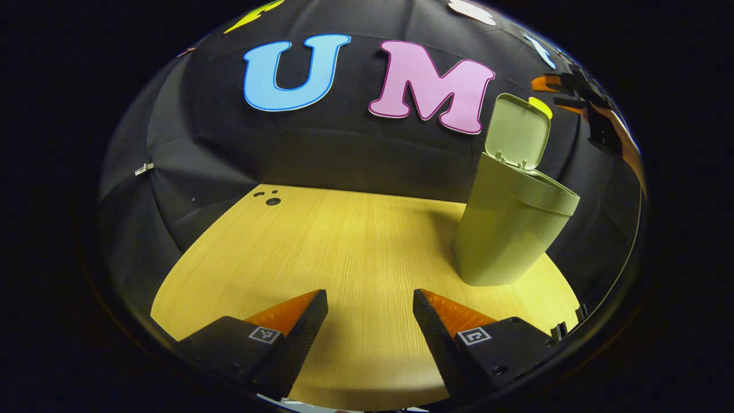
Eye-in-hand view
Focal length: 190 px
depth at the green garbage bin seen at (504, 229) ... 0.238 metres
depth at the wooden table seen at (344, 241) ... 0.455 metres
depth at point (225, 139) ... 0.473 metres
